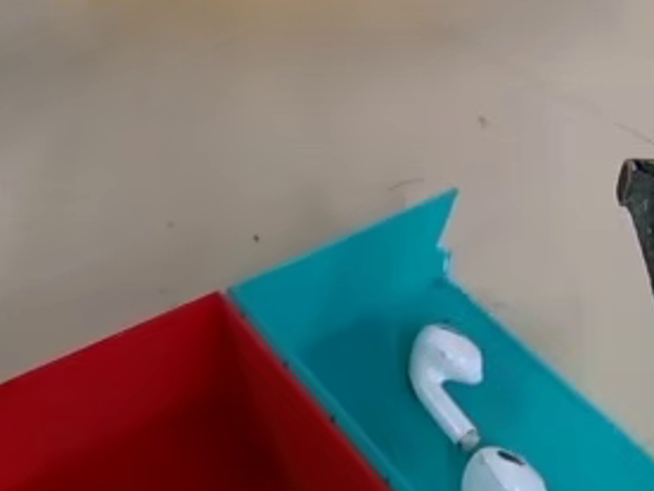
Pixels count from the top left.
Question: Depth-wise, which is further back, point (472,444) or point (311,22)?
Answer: point (311,22)

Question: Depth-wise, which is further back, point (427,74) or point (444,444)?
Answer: point (427,74)

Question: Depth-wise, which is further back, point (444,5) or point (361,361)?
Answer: point (444,5)

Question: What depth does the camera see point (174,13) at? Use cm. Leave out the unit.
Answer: 39.8

